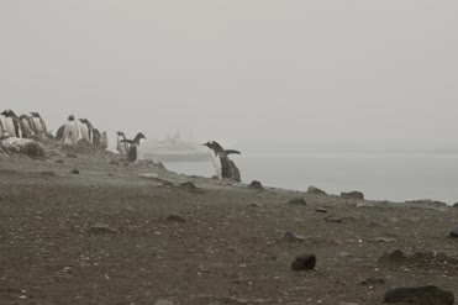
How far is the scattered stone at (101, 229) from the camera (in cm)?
709.8
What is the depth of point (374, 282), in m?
5.33
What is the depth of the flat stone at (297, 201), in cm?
1101.6
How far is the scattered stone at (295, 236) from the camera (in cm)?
737.1
